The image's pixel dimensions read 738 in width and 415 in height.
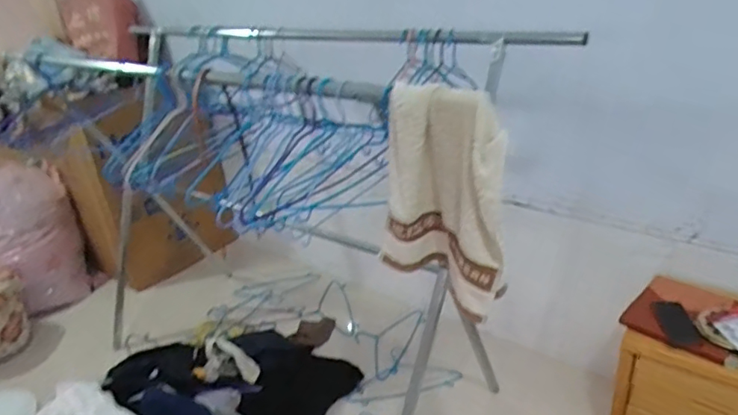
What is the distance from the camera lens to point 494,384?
1990 mm

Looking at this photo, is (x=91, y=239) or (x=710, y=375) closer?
(x=710, y=375)

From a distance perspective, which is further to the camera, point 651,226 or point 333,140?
point 651,226

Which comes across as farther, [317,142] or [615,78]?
[615,78]

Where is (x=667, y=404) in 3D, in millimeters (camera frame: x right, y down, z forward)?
(819, 540, 1469)

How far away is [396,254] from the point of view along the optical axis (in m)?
1.02

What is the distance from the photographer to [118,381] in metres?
1.78

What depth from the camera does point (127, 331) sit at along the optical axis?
8.062 feet

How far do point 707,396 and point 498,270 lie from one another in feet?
2.97

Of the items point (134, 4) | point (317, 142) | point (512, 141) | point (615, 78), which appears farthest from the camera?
point (134, 4)

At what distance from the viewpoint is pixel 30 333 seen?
7.737 ft

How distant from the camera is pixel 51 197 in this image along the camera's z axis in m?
2.26

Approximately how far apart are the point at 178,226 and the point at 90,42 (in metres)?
0.95

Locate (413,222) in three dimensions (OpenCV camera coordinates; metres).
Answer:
(0.081, 0.027, 0.978)

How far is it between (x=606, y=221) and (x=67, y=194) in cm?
208.6

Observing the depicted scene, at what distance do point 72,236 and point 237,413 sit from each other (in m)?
1.32

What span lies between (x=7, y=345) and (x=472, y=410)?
198.2 cm

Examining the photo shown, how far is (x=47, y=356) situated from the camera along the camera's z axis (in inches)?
94.30

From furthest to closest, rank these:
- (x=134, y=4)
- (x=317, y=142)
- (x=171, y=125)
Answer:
(x=134, y=4) > (x=171, y=125) > (x=317, y=142)

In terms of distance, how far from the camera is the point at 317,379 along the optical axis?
2086 mm

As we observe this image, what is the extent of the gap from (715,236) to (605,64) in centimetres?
61.9

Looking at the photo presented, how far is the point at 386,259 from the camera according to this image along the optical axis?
3.415 feet

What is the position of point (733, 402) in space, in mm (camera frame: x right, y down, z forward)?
(931, 499, 1366)
